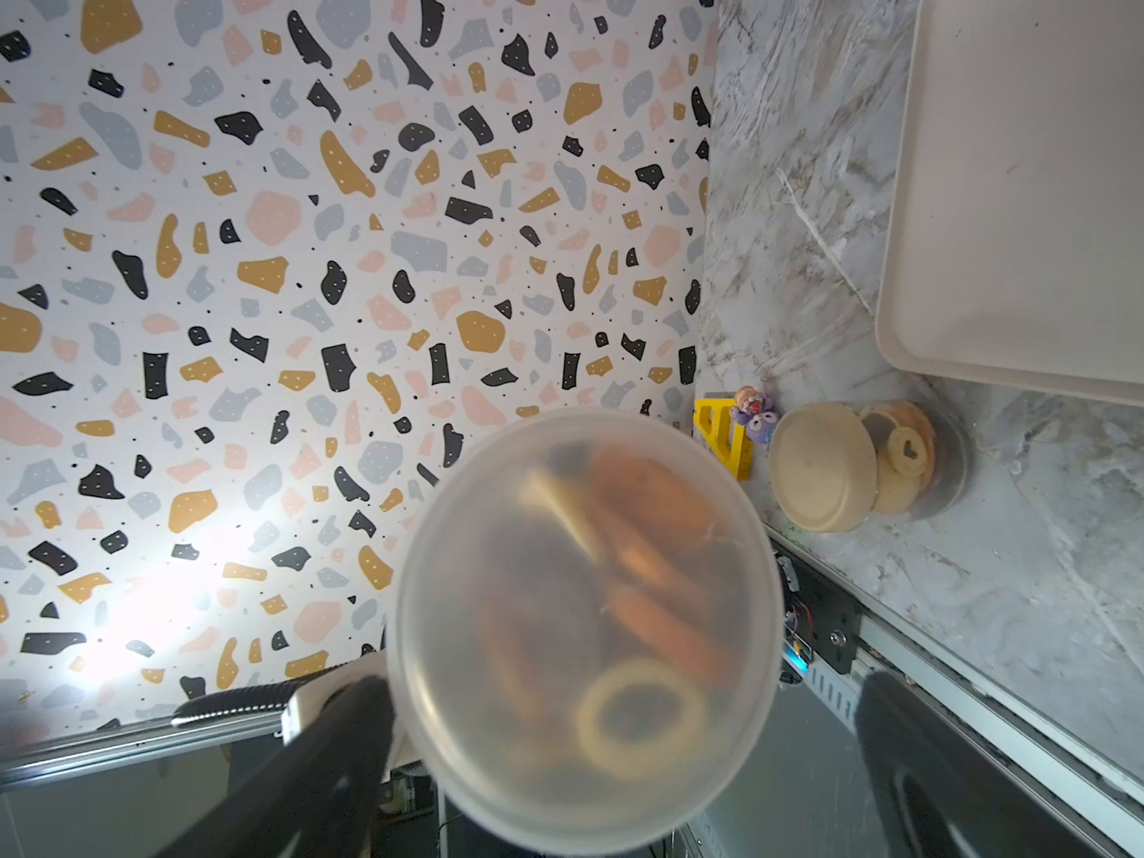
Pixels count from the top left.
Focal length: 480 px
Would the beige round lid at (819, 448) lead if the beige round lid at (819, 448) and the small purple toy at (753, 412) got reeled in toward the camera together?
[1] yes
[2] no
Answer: [1] yes
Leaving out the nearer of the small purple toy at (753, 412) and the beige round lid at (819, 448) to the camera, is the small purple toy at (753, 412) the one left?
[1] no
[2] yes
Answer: [2] yes
